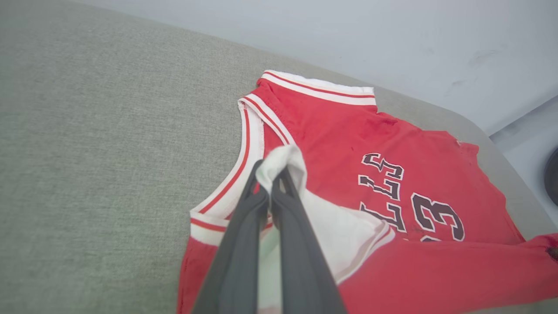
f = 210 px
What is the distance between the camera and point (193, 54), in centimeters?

28.9 cm

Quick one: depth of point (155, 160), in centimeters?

17.7 cm

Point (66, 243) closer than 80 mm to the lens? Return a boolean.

false

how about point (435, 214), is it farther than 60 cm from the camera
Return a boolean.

false

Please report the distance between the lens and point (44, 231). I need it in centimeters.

12.6 cm

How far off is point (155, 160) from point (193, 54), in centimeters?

17.7 cm

